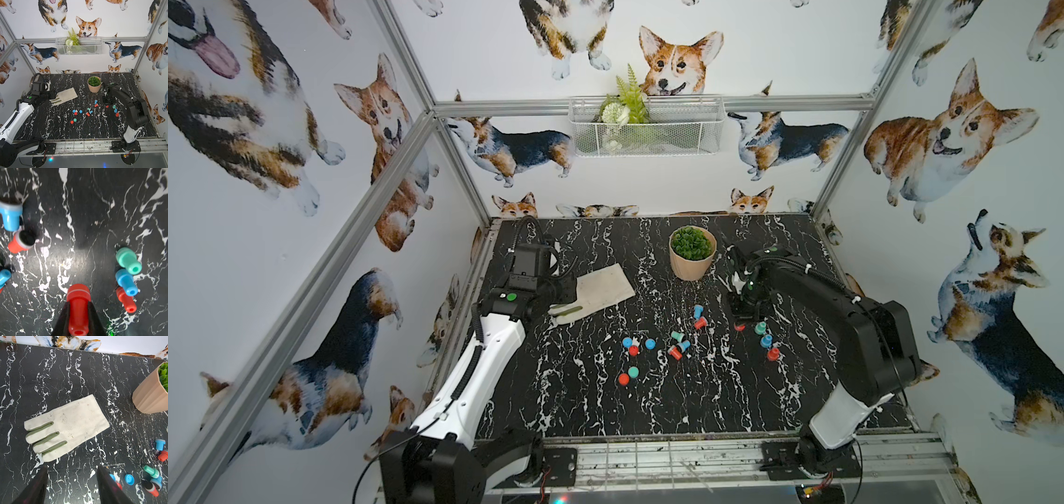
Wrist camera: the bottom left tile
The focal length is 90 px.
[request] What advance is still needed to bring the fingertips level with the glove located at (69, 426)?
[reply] around 7.7in
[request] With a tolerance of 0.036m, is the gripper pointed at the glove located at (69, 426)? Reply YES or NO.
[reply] NO
